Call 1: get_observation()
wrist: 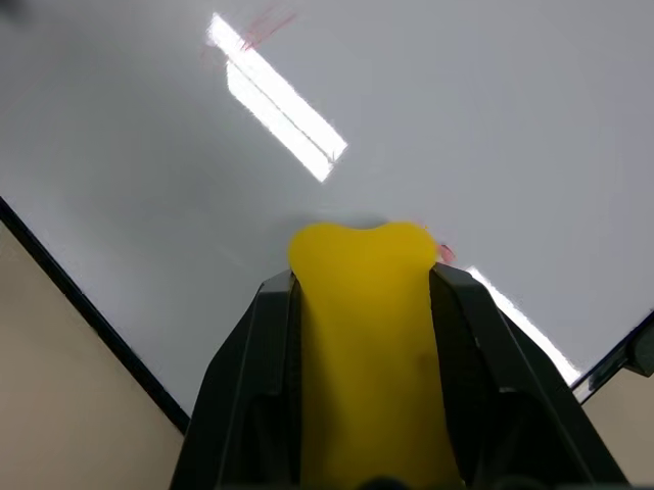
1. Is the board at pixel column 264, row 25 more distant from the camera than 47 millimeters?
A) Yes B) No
A
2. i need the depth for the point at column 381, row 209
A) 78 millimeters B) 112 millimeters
B
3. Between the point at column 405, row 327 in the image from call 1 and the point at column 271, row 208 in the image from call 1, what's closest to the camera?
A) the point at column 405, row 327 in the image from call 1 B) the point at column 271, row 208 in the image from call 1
A
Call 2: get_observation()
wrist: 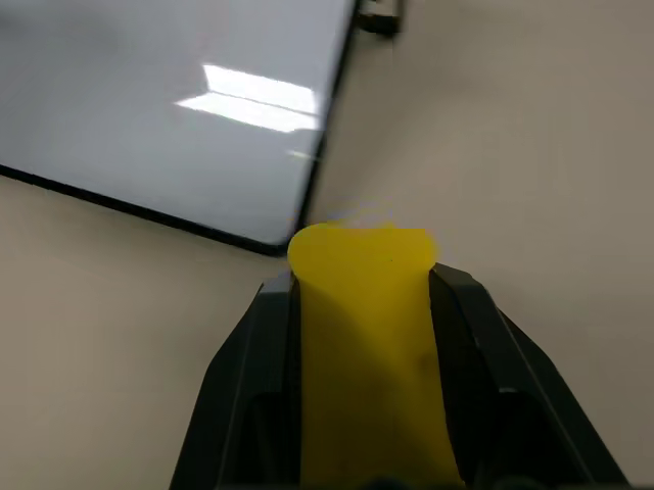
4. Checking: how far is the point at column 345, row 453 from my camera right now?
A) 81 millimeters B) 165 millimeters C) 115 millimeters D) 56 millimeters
A
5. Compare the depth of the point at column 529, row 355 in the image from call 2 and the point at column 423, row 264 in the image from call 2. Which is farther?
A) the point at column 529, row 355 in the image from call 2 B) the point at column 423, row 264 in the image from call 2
B
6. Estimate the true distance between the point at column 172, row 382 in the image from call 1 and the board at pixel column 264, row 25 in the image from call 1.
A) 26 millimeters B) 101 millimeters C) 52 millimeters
B
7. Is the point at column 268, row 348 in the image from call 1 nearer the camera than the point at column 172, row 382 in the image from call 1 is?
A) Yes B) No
A
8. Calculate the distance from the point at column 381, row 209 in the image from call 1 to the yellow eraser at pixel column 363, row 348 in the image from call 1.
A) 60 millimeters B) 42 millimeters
B
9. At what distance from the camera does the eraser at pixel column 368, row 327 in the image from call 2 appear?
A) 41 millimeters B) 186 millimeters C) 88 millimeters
C
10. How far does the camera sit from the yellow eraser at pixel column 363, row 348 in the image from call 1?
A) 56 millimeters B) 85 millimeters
B
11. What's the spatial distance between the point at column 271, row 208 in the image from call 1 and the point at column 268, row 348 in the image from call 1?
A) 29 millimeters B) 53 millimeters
B
